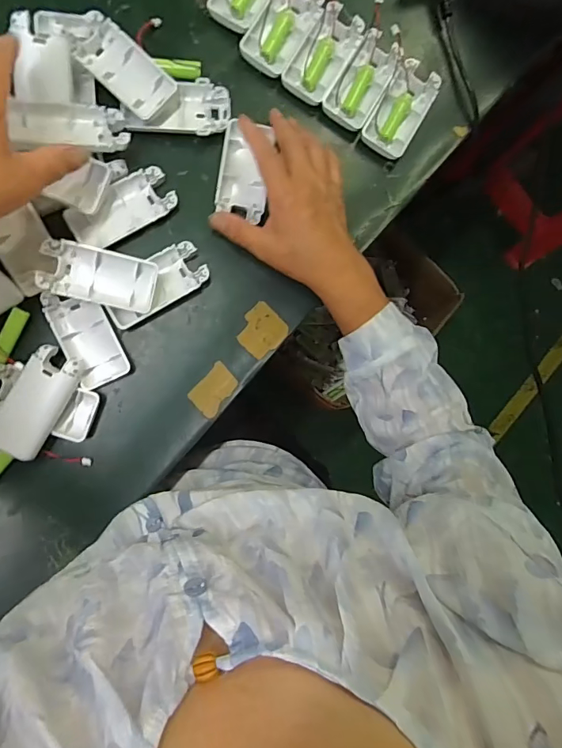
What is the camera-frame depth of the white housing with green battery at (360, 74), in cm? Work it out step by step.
Edge pixels: (394, 42), (340, 126)
Physical size across the line of sight ≈ 9.7 cm
Size in the image = √((394 − 340)² + (126 − 42)²) = 100 px
Focal length ≈ 440 px
Distance = focal length × physical size / size in the image = 440 × 9.7 / 100 = 42.7 cm
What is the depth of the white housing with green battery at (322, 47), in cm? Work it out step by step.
Edge pixels: (356, 15), (302, 101)
Physical size across the line of sight ≈ 9.7 cm
Size in the image = √((356 − 302)² + (101 − 15)²) = 102 px
Distance = focal length × physical size / size in the image = 440 × 9.7 / 102 = 41.8 cm
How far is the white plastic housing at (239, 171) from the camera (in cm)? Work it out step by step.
Edge pixels: (236, 118), (223, 212)
Physical size across the line of sight ≈ 8.8 cm
Size in the image = √((236 − 223)² + (212 − 118)²) = 95 px
Distance = focal length × physical size / size in the image = 440 × 8.8 / 95 = 40.8 cm
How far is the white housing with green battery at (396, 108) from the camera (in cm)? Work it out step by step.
Edge pixels: (418, 59), (370, 149)
Physical size across the line of sight ≈ 10.0 cm
Size in the image = √((418 − 370)² + (149 − 59)²) = 102 px
Distance = focal length × physical size / size in the image = 440 × 10.0 / 102 = 43.1 cm
